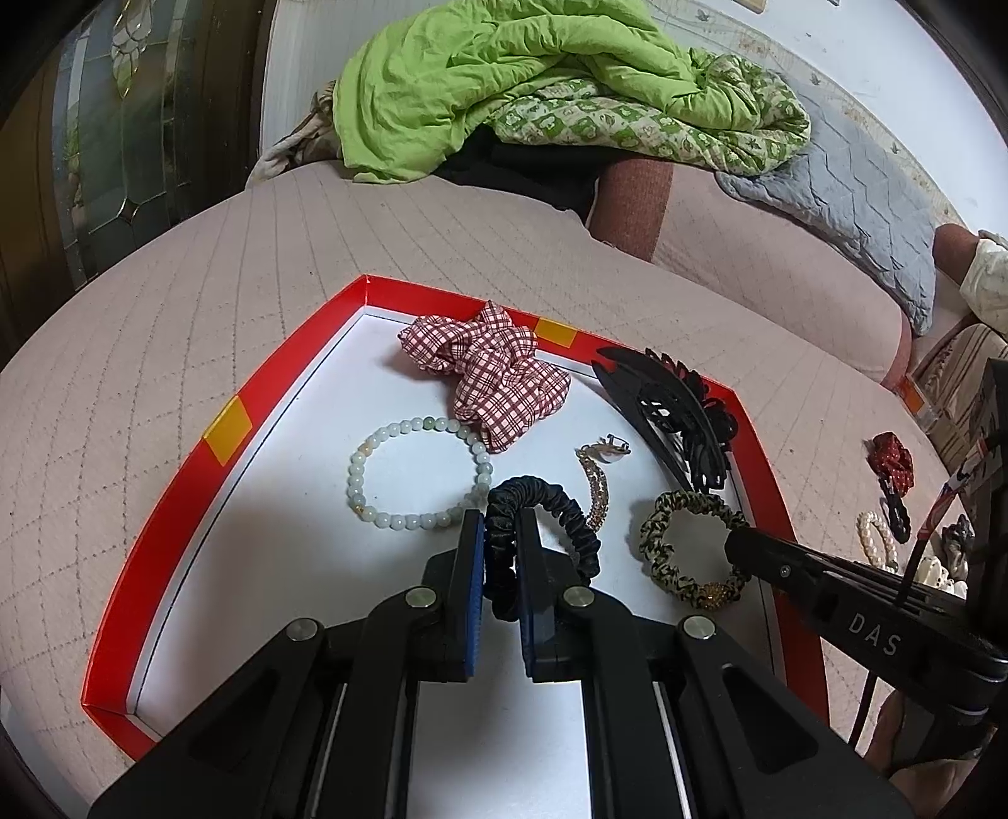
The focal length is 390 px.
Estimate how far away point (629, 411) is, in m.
0.22
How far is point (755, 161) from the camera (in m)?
0.42
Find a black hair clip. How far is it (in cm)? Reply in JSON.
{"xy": [675, 410], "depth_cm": 19.6}
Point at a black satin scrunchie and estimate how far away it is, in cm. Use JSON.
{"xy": [561, 511], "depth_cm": 13.7}
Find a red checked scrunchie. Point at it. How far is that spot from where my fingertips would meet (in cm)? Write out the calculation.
Where the fingertips would meet: at (500, 522), depth ≈ 13.1 cm
Red checked scrunchie: at (498, 372), depth ≈ 16.8 cm
Ahead = object depth - fingertip depth = 16.8 - 13.1 = 3.7 cm
Right of the fingertips ≈ -0.1 cm
Down from the fingertips ≈ -5.6 cm
Straight-line distance = sqrt(ahead^2 + right^2 + down^2) = sqrt(3.7^2 + (-0.1)^2 + (-5.6)^2) = 6.7 cm
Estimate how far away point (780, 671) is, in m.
0.12
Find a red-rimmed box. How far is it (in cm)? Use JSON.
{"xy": [230, 429], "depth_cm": 12.7}
